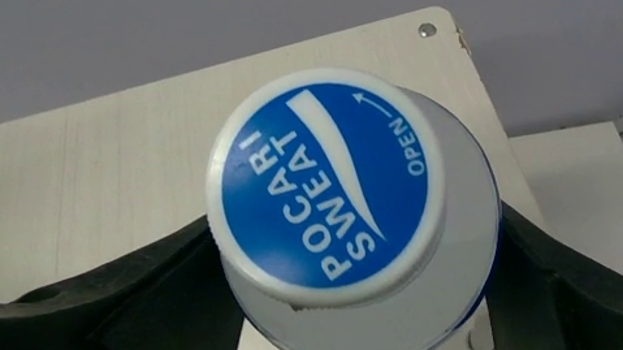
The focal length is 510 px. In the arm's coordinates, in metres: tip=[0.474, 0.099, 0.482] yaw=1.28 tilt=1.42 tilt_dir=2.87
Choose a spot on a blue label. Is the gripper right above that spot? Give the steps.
Blue label: pixel (325, 172)
Going straight down, the gripper lands at: (368, 203)
Error right in the image ≈ 0.002 m
Error up in the image ≈ -0.021 m (measured parallel to the ground, though from here the point appears above the landing spot)
Image right, in the arm's axes = (cos(yaw), sin(yaw)) = (cos(1.28), sin(1.28)) = (0.287, 0.958)
Image up, in the arm's axes = (-sin(yaw), cos(yaw)) = (-0.958, 0.287)
Move = error right × image right + error up × image up = 0.002 × (0.287, 0.958) + (-0.021) × (-0.958, 0.287) = (0.021, -0.004) m
Goal = tip + move = (0.474, 0.099) + (0.021, -0.004) = (0.495, 0.095) m
Length of the move = √(0.021² + (-0.004)²) = 0.021 m
Lined up (within 0.02 m)? 0.021 ≥ 0.02, so no
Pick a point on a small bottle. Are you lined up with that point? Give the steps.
Small bottle: pixel (351, 191)
Going straight down, the gripper lands at: (368, 203)
Error right in the image ≈ 0.006 m (measured parallel to the ground, though from here the point appears left of the landing spot)
Error up in the image ≈ -0.025 m (measured parallel to the ground, though from here the point appears above the landing spot)
Image right, in the arm's axes = (cos(yaw), sin(yaw)) = (cos(1.28), sin(1.28)) = (0.287, 0.958)
Image up, in the arm's axes = (-sin(yaw), cos(yaw)) = (-0.958, 0.287)
Move = error right × image right + error up × image up = 0.006 × (0.287, 0.958) + (-0.025) × (-0.958, 0.287) = (0.026, -0.001) m
Goal = tip + move = (0.474, 0.099) + (0.026, -0.001) = (0.500, 0.098) m
Length of the move = √(0.026² + (-0.001)²) = 0.026 m
Lined up (within 0.02 m)? 0.026 ≥ 0.02, so no
